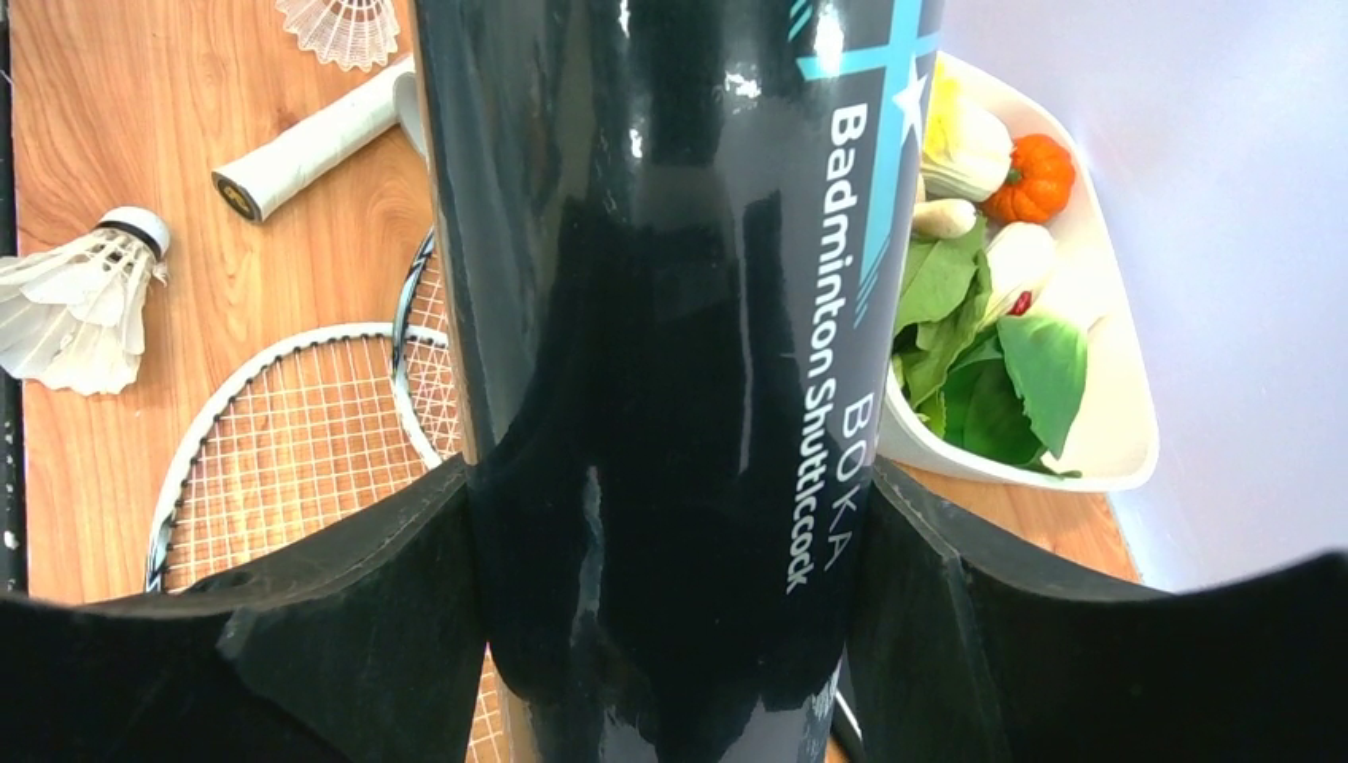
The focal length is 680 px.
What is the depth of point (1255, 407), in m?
0.514
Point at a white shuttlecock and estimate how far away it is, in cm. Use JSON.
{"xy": [72, 286], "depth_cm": 26.2}
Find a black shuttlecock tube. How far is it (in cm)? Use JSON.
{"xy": [676, 139], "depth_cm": 7.4}
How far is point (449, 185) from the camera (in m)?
0.089
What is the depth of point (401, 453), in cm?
34.6
